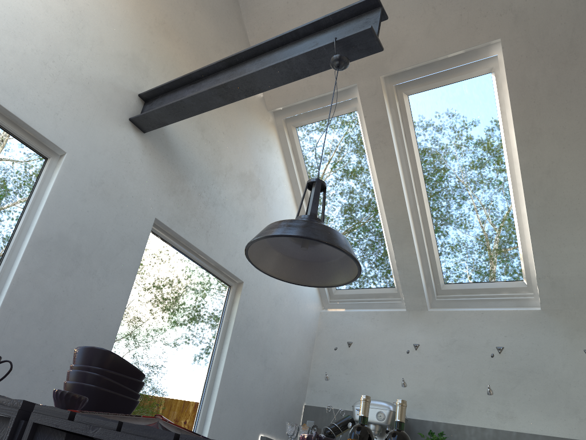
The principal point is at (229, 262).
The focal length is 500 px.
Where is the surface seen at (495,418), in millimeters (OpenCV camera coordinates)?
(1822, 1080, 3475)

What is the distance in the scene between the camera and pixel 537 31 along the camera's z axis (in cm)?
305

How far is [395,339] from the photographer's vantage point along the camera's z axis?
13.7 ft

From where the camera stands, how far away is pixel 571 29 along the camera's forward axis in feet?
9.69

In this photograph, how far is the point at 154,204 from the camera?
3191 mm

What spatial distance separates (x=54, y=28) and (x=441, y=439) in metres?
3.52

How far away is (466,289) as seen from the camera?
158 inches

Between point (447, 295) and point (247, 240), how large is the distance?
5.58 ft

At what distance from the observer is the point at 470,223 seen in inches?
151

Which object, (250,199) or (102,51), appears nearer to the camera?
(102,51)

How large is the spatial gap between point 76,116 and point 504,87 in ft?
9.03

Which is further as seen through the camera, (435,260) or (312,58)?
(435,260)

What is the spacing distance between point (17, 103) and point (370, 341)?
3225mm

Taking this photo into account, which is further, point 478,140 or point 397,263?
point 397,263

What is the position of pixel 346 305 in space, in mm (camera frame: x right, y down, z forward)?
(1064, 391, 4636)

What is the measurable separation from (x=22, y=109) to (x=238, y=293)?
198 cm

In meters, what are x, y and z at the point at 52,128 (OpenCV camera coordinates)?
(-0.94, -0.71, 2.66)

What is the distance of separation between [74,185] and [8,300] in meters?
0.72

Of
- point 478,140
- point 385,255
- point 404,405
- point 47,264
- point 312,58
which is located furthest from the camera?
point 385,255

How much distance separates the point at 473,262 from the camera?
3930mm

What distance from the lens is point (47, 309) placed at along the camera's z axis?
8.39 feet

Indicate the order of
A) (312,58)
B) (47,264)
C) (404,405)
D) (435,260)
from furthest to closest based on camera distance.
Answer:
(435,260), (47,264), (312,58), (404,405)

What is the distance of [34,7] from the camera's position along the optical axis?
263 centimetres
